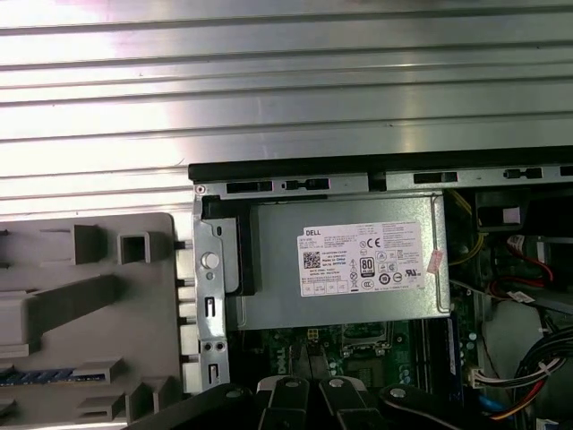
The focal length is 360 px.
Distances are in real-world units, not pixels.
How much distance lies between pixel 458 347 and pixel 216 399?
29.8 centimetres

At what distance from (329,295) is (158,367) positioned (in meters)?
0.24

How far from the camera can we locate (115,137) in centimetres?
37.7

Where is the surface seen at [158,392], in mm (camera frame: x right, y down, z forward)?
(-121, 164, 331)

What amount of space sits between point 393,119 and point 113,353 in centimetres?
38.6

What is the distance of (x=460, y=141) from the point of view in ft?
1.26

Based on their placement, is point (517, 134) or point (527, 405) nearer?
point (527, 405)

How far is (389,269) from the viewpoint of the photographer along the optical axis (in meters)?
0.22

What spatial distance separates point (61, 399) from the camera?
359mm

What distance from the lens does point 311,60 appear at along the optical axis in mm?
385

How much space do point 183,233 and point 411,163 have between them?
0.25 metres

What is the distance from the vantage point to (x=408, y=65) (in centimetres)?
38.8

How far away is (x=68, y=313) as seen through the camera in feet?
0.93

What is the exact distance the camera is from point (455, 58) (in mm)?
389

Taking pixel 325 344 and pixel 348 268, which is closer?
pixel 348 268

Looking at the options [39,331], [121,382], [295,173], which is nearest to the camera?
[295,173]

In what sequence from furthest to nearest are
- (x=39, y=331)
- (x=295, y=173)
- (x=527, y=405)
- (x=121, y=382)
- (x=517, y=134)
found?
(x=517, y=134) → (x=121, y=382) → (x=527, y=405) → (x=39, y=331) → (x=295, y=173)

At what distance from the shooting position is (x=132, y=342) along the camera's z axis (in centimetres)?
36.4

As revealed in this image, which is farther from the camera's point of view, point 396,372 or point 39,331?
point 396,372

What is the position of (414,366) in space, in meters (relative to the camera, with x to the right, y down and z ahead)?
(0.130, 0.149, 0.356)

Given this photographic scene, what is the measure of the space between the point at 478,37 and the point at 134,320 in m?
0.48

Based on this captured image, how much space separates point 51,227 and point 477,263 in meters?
0.45

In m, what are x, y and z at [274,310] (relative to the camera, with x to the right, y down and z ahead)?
(-0.008, 0.056, 0.217)
